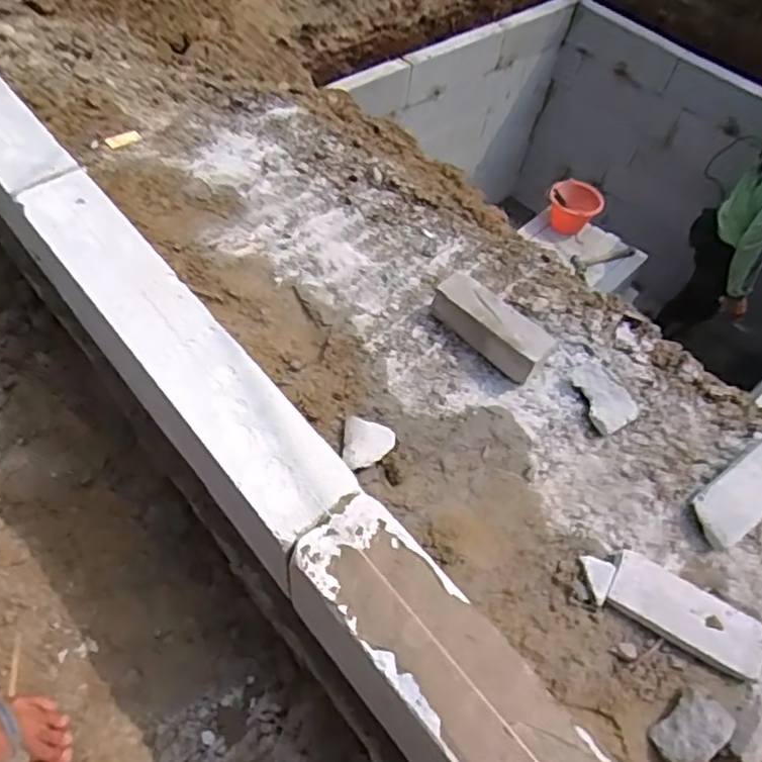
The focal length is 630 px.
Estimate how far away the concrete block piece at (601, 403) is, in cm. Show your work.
Endpoints: (582, 363), (622, 428)
True size ≈ 11.7 cm
Size in pixels = √((622 − 582)² + (428 − 363)²) = 76 px
Depth = focal length × true size / size in pixels = 630 × 11.7 / 76 = 97.0 cm
